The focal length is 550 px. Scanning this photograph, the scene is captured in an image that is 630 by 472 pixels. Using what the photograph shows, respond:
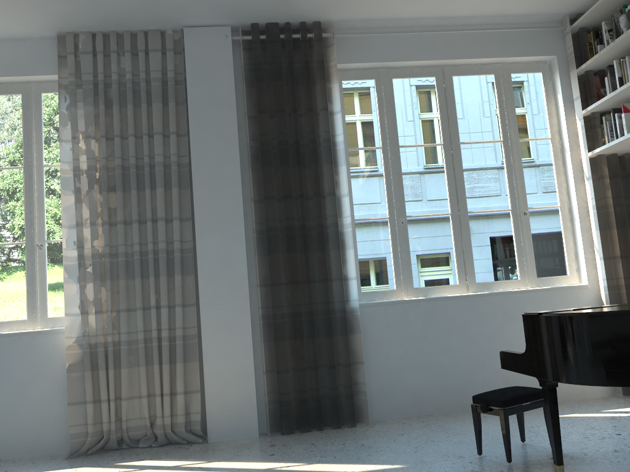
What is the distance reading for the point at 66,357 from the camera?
3.95m

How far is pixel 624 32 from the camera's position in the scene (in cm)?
412

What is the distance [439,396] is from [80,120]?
357cm

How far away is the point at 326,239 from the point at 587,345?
240cm

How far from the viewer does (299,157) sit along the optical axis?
14.1 feet

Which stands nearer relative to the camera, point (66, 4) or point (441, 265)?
point (66, 4)

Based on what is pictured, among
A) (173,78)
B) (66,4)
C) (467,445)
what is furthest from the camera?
(173,78)

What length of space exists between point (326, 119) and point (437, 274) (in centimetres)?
156

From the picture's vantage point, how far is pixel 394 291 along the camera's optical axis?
176 inches

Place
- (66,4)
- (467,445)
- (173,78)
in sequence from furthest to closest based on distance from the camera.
1. (173,78)
2. (66,4)
3. (467,445)

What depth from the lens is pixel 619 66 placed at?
431 centimetres

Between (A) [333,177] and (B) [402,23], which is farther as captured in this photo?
(B) [402,23]

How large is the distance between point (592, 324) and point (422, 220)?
242cm

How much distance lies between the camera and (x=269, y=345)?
13.8ft

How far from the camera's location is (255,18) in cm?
433

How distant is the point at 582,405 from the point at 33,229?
447 centimetres

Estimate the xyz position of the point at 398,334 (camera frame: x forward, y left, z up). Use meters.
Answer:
(4.34, -0.67, -0.73)

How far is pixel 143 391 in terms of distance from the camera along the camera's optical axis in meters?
4.00

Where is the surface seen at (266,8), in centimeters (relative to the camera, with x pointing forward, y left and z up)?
(420, 37, 181)

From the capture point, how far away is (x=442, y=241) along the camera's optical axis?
15.0 ft

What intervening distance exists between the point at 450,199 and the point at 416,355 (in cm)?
134

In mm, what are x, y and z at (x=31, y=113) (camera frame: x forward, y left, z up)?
(4367, 2273, 1038)
